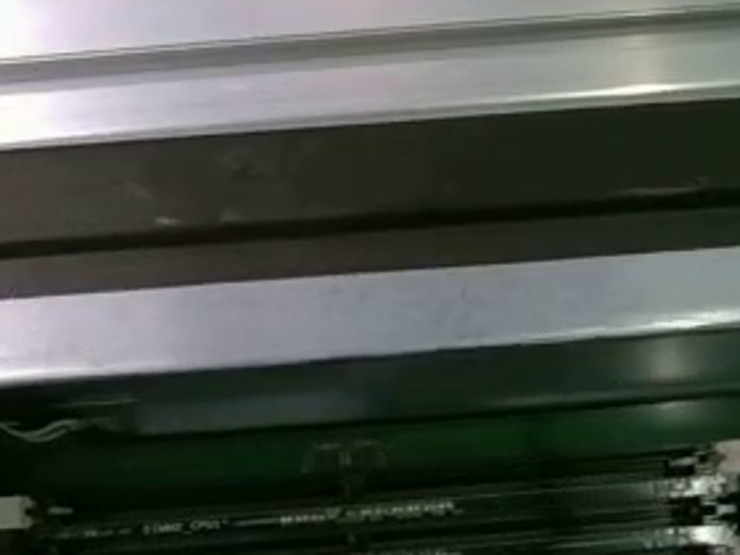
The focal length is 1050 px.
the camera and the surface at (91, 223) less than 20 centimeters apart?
yes

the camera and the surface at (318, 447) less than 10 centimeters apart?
no

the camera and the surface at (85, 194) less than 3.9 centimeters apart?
no

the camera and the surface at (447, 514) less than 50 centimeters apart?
yes

